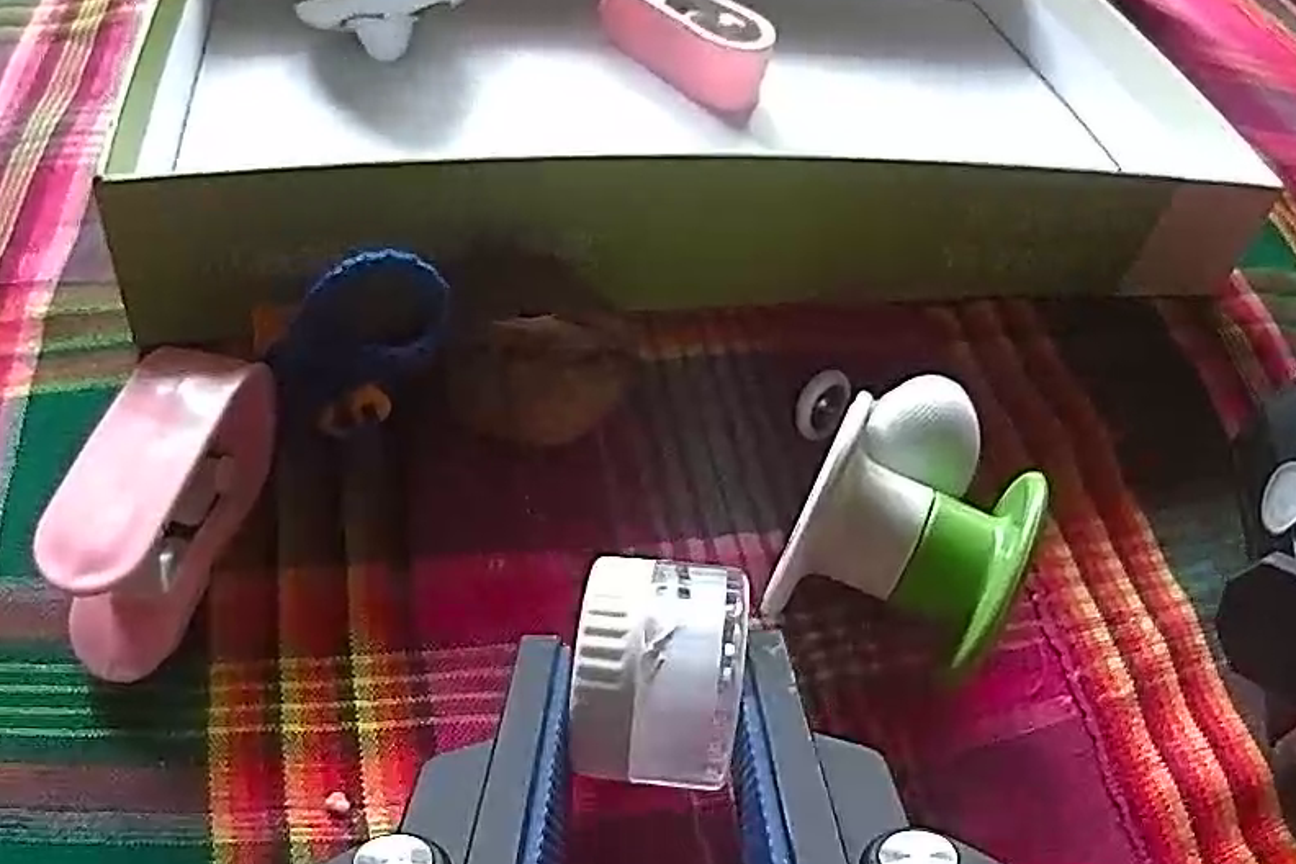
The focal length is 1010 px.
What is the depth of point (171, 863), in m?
0.108
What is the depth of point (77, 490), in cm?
11.6
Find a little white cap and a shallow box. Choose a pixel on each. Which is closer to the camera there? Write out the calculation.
Little white cap: pixel (661, 666), depth ≈ 10.7 cm
Shallow box: pixel (683, 238), depth ≈ 16.9 cm
Depths: 10.7 < 16.9
Answer: little white cap
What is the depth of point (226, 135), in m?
0.200
